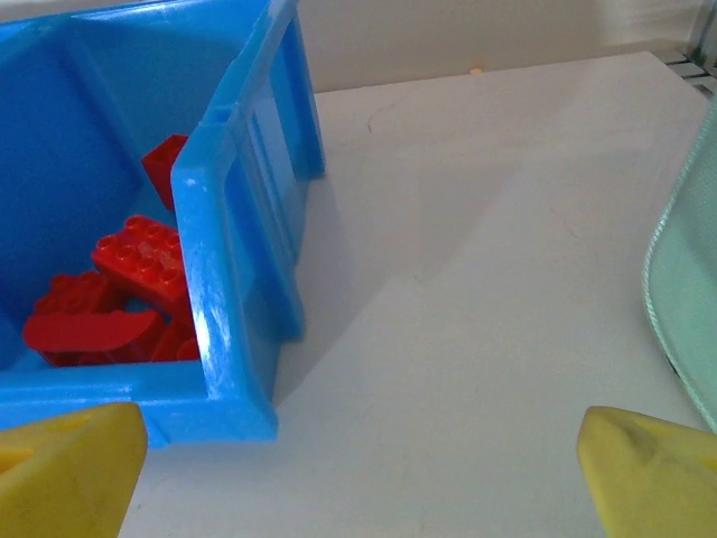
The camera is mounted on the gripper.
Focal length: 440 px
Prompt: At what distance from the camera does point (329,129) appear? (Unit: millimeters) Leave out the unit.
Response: 354

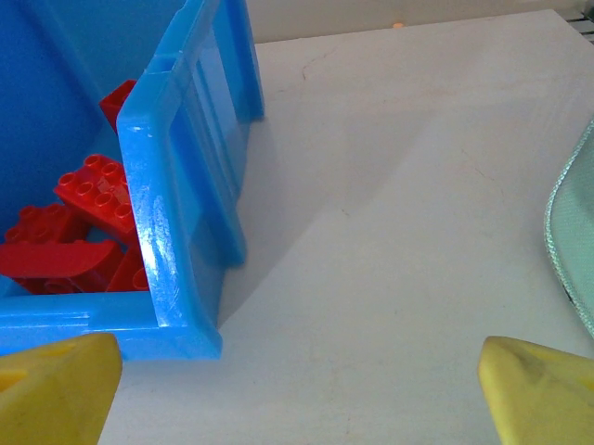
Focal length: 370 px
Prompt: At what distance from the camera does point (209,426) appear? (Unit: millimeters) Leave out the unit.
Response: 150

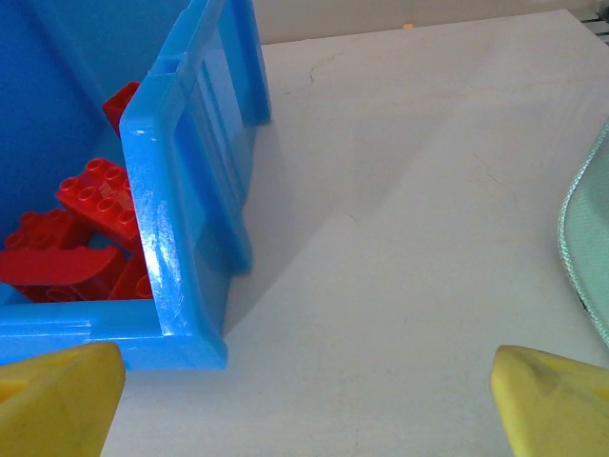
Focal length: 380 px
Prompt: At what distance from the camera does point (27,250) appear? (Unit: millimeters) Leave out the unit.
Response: 182

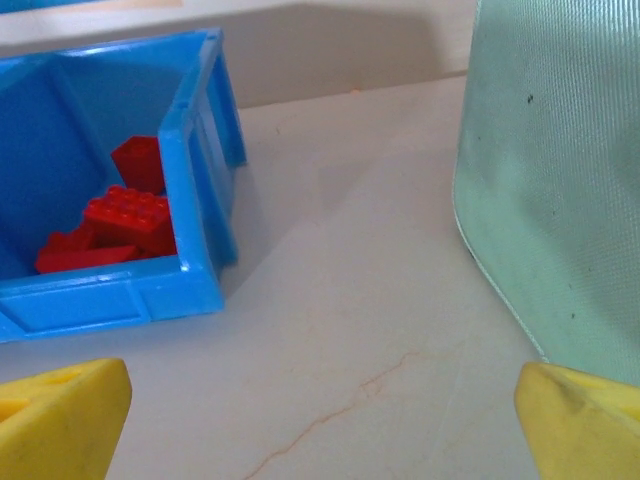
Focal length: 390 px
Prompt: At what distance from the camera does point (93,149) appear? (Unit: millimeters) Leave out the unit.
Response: 360

